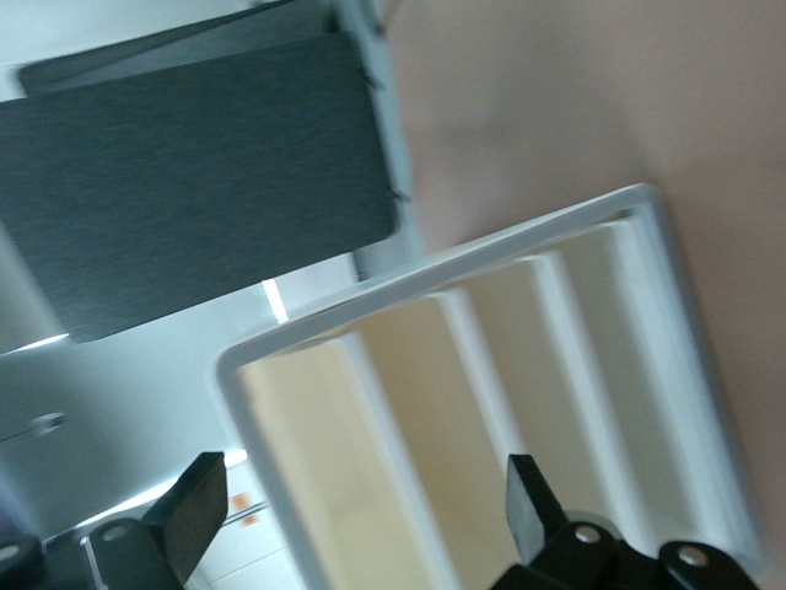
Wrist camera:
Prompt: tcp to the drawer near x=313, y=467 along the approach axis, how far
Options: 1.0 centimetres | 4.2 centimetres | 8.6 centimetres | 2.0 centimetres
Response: 8.6 centimetres

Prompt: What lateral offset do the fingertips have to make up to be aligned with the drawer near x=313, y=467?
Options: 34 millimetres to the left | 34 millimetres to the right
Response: 34 millimetres to the left

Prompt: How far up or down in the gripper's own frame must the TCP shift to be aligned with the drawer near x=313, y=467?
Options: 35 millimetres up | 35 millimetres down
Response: 35 millimetres down

